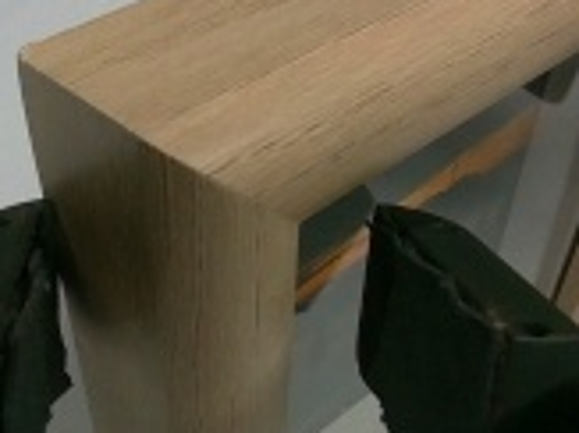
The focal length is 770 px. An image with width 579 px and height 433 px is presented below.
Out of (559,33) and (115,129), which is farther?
(559,33)

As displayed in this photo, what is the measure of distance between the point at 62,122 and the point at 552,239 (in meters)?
0.109

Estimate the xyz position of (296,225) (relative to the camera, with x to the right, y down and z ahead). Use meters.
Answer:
(0.000, 0.001, 0.078)

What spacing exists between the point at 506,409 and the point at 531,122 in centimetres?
6.1

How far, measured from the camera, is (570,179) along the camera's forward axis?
14.5 centimetres

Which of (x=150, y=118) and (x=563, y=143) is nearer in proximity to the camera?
(x=150, y=118)

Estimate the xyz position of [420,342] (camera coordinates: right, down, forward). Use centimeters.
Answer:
(1.3, 1.3, 8.6)

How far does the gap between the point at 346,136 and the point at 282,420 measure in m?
0.037

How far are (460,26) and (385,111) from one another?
1.4 cm

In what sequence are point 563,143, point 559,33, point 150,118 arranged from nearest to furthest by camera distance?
1. point 150,118
2. point 559,33
3. point 563,143

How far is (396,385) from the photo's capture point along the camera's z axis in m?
0.091

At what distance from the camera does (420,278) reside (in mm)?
85

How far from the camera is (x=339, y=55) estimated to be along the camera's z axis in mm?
80

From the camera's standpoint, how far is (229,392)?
0.279 feet

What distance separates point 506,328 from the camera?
7.5 centimetres

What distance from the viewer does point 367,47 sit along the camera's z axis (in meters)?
0.082

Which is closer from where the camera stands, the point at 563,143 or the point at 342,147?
the point at 342,147

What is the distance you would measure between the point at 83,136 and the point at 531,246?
10.5cm

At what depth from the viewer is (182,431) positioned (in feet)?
0.288

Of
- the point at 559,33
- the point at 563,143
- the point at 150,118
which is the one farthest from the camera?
the point at 563,143

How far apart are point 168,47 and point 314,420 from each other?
64mm

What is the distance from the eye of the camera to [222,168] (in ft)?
0.230

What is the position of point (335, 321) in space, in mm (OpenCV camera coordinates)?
(6, 14, 106)
